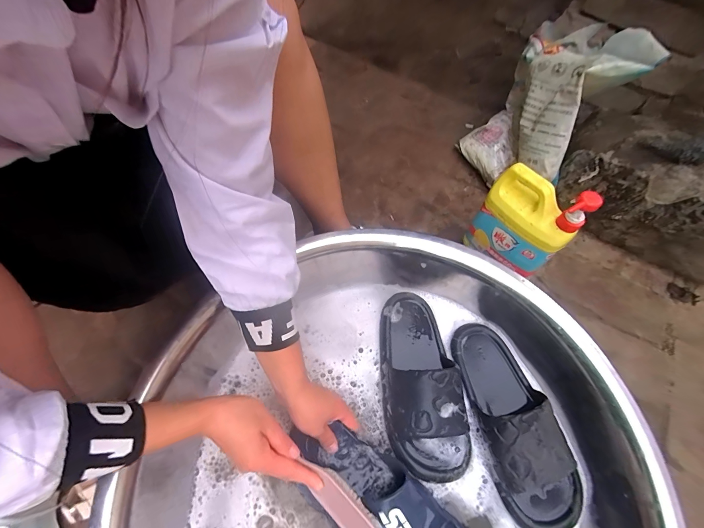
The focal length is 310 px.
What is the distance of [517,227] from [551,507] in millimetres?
381

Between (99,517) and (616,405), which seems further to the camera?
(616,405)

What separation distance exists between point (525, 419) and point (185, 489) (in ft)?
1.481

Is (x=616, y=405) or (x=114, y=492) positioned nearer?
(x=114, y=492)

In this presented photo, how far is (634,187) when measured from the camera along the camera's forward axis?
23.18 inches

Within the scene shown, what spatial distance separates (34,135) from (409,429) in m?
0.484

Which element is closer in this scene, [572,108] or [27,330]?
[27,330]

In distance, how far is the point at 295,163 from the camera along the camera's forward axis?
44.0 centimetres

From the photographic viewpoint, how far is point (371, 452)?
444mm

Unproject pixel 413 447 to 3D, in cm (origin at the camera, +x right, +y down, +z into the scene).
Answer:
(8.4, 25.2, 43.1)

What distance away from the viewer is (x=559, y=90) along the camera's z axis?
58.7 centimetres

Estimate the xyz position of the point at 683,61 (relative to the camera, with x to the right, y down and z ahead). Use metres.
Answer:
(0.603, -0.369, 0.571)

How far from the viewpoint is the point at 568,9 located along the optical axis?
69.3cm

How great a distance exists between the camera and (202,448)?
0.452m

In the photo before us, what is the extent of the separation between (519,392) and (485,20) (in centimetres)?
120.6

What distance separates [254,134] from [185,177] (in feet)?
0.246

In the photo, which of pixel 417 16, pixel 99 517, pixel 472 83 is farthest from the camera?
pixel 417 16

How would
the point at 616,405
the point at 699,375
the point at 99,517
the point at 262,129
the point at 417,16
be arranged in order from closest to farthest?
the point at 262,129 < the point at 99,517 < the point at 616,405 < the point at 699,375 < the point at 417,16

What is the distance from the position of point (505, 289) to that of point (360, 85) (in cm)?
82.3

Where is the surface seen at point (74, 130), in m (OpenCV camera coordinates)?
(-0.219, -0.106, 0.248)

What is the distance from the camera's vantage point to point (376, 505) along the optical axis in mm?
386

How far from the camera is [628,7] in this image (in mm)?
636

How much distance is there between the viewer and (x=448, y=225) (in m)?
0.720
